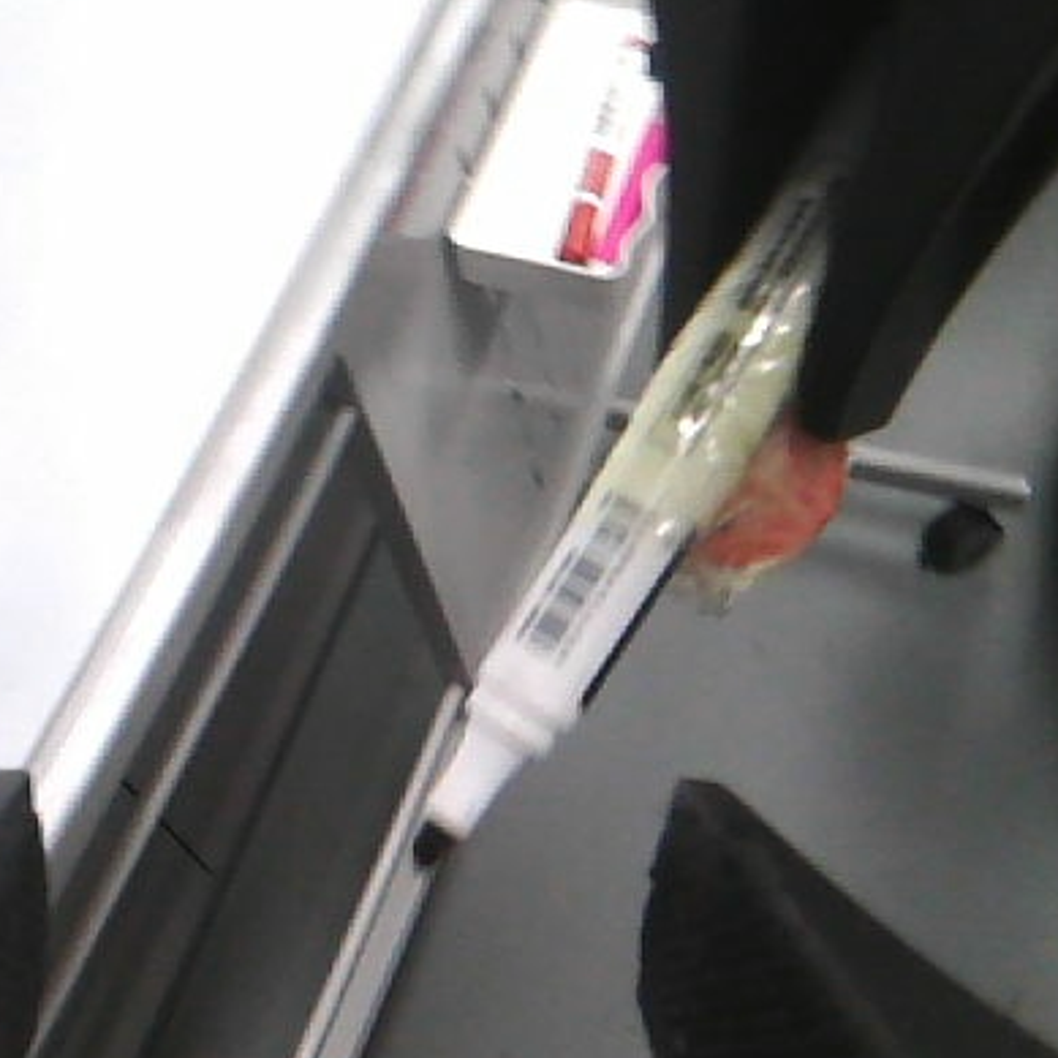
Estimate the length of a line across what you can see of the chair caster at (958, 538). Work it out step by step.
Physical size ~ 7.4 cm
Endpoints: (921, 567), (990, 515)
Size in pixels = sqrt((990 - 921)**2 + (567 - 515)**2) = 86 px
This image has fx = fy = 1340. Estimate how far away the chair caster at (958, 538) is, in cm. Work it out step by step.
Depth = focal length * physical size / size in pixels = 1340 * 7.4 / 86 = 115.3 cm
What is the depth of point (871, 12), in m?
0.174
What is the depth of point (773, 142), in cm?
17.3
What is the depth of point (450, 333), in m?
0.645
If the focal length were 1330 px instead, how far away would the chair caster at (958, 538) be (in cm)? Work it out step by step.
Depth = focal length * physical size / size in pixels = 1330 * 7.4 / 86 = 114.4 cm
